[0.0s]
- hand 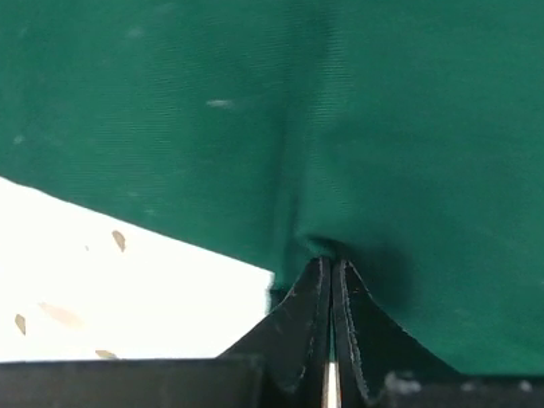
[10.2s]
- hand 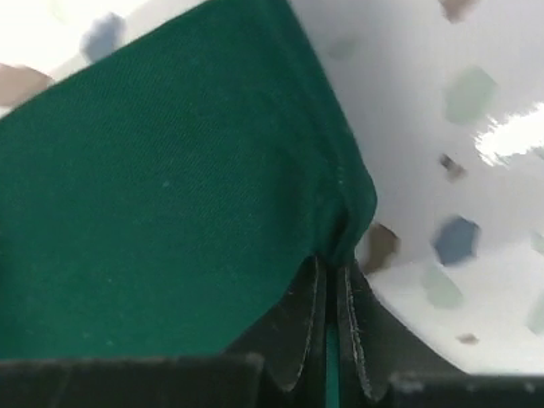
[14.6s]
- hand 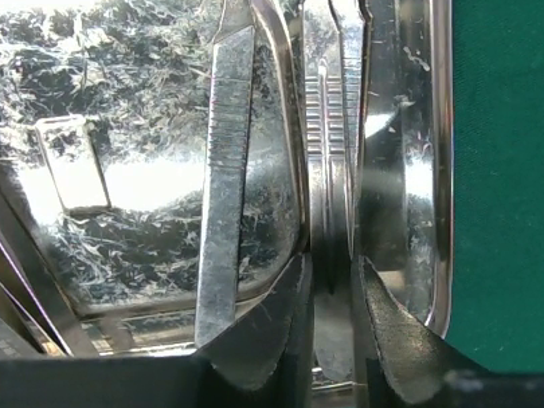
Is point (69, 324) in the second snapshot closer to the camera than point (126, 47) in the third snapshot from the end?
no
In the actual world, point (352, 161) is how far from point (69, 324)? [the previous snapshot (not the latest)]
approx. 10.6 centimetres
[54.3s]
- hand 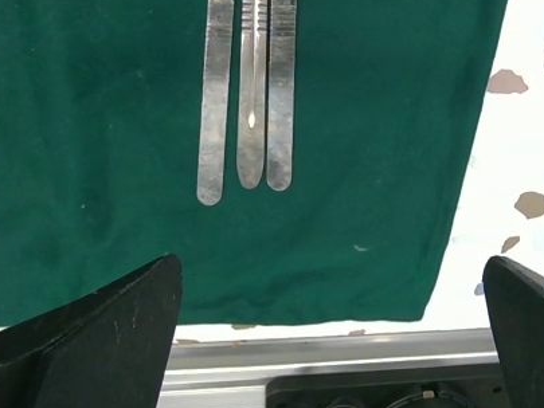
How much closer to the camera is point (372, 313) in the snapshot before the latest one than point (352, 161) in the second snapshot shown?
3.4 centimetres
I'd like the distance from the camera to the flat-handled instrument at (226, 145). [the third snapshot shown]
approx. 13.4 centimetres
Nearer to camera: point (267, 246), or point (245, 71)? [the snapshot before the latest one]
point (245, 71)
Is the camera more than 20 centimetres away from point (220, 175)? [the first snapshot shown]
no
